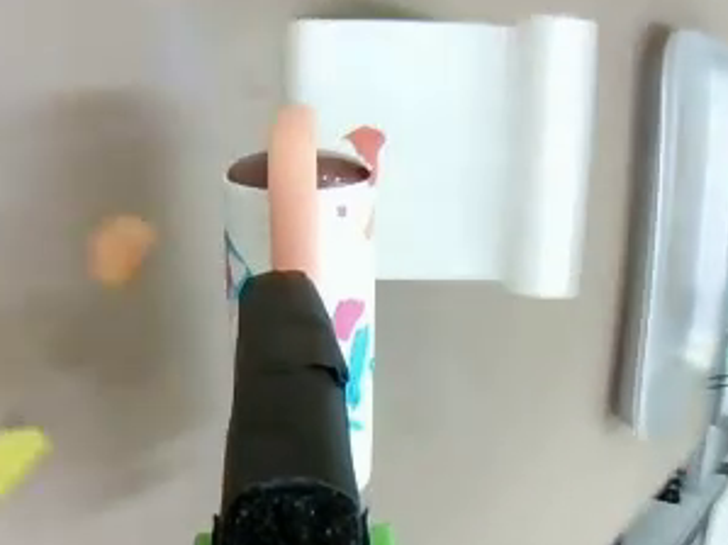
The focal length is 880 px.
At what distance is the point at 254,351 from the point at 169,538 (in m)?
0.184

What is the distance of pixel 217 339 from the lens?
0.321 m

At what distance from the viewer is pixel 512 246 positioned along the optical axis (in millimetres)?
342

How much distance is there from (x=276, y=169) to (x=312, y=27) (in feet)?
0.456

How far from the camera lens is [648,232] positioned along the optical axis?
703 mm

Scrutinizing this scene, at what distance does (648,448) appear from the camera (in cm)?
88.3

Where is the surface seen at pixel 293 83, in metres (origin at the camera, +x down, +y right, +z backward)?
(-0.073, -0.026, -0.331)

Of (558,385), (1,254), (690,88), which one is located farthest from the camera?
(690,88)

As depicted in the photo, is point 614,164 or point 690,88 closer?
point 614,164

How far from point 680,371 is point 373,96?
0.691 metres

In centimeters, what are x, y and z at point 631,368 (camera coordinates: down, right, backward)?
(7.9, 23.4, -73.8)

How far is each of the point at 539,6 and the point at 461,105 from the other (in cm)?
20.3

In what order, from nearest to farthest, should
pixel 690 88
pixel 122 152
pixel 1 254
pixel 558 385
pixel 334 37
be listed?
1. pixel 1 254
2. pixel 122 152
3. pixel 334 37
4. pixel 558 385
5. pixel 690 88

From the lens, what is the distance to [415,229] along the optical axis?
0.346 metres

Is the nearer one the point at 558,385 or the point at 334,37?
the point at 334,37

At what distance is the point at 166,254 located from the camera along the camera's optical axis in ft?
0.960

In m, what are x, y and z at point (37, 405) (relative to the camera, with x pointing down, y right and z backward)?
(0.040, -0.101, -0.258)

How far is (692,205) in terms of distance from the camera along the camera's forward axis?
0.872 meters

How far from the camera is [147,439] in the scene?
0.298m

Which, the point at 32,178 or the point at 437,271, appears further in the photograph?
the point at 437,271

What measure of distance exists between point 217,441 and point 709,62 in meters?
0.706

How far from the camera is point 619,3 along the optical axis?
614 millimetres

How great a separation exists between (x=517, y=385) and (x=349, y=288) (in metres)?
0.345
